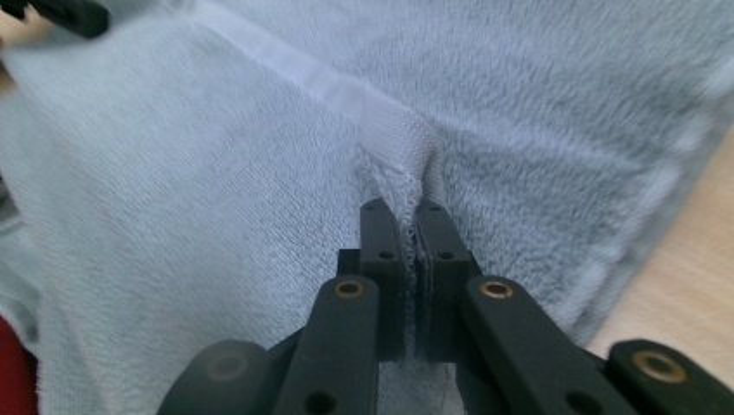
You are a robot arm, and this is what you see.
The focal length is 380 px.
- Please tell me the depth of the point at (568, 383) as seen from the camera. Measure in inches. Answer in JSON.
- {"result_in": 1.9}
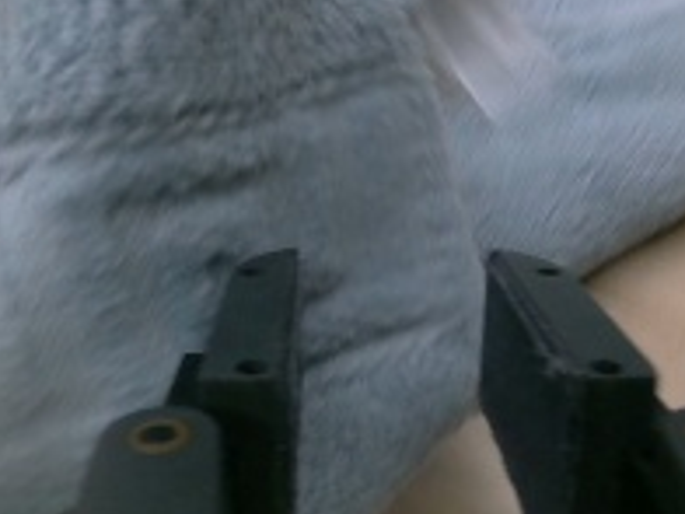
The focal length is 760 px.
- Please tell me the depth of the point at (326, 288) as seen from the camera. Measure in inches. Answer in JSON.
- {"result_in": 4.3}
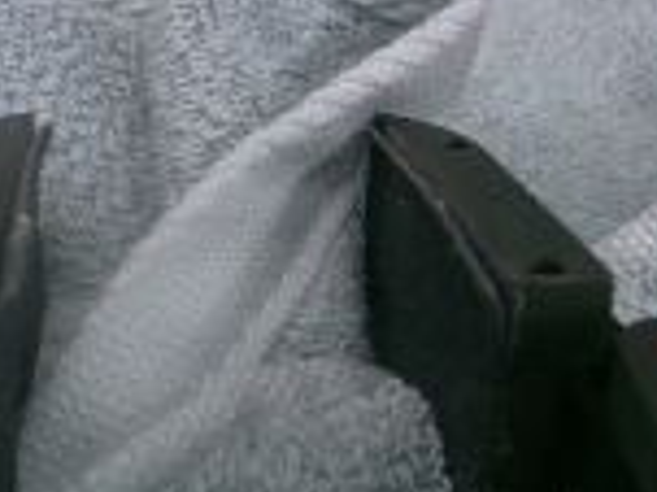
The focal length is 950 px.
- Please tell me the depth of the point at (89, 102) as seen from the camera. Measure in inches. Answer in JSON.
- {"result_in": 4.1}
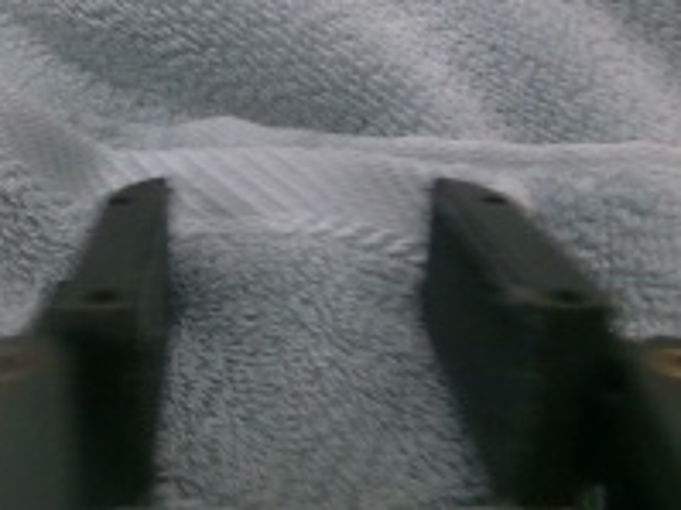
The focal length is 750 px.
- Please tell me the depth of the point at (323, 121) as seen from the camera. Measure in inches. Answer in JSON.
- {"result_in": 4.9}
